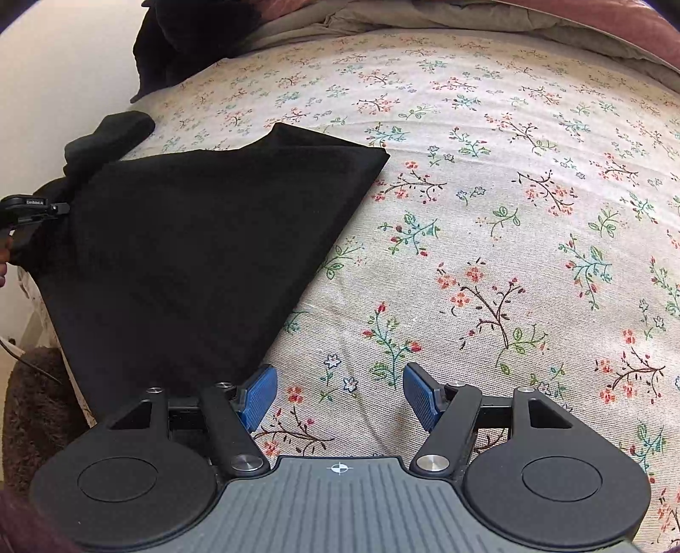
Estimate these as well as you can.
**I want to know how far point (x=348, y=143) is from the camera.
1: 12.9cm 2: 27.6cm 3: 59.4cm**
2

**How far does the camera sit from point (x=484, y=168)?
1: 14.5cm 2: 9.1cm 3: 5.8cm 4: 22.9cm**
4

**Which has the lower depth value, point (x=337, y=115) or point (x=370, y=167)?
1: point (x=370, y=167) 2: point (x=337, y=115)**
1

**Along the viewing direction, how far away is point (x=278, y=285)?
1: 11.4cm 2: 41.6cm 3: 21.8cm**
3

